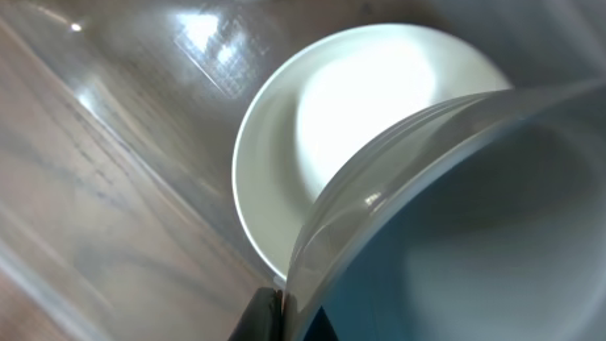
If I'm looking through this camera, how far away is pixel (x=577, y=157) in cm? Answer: 11.2 cm
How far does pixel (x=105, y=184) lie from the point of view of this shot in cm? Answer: 22.7 cm
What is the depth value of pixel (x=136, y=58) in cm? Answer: 20.9 cm
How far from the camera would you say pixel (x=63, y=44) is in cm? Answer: 20.7 cm
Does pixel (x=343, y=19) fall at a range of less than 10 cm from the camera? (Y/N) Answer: N
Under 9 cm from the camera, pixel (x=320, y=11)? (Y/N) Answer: N
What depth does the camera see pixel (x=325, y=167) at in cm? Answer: 21.9 cm
